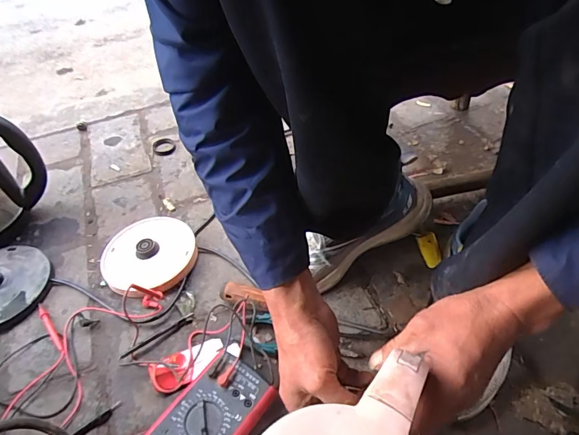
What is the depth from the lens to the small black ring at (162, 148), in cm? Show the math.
Opposite edges: (152, 147), (176, 147)
True size parallel to the image plane ~ 4.9 cm
Size in the image = 176 - 152 = 24 px
Focal length ~ 420 px
Depth = focal length * true size / size in the image = 420 * 4.9 / 24 = 85.8 cm
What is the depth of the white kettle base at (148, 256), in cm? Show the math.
Opposite edges: (101, 256), (197, 255)
True size parallel to the image plane ~ 14.9 cm
Size in the image = sqrt((197 - 101)**2 + (256 - 255)**2) = 96 px
Depth = focal length * true size / size in the image = 420 * 14.9 / 96 = 65.2 cm
